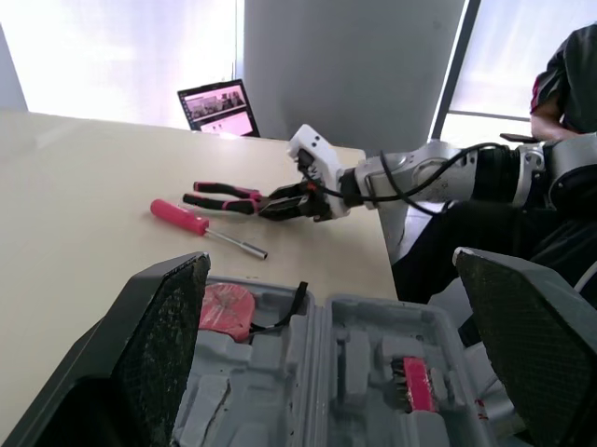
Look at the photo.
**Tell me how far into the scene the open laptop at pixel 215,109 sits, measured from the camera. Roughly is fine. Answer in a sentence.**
From the lens, the open laptop at pixel 215,109 is about 1033 mm away.

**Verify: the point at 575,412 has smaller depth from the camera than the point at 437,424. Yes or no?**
yes

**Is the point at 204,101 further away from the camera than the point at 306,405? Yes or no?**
yes

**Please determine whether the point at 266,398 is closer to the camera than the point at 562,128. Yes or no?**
yes

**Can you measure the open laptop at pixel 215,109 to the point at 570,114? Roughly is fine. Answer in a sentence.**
Measured in 3D, the distance from the open laptop at pixel 215,109 to the point at 570,114 is 925 mm.

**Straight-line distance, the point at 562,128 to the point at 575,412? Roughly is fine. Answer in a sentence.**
In the real scene, the point at 562,128 and the point at 575,412 are separated by 1109 mm, point to point.

